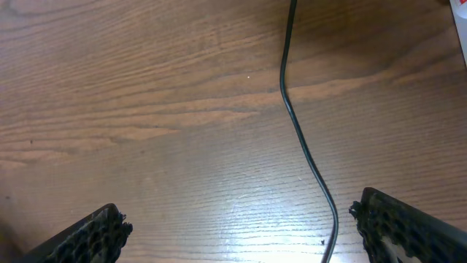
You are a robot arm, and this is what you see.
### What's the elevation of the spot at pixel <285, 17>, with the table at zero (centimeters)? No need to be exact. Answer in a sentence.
The spot at pixel <285, 17> is 0 cm above the table.

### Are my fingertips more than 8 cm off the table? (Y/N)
Y

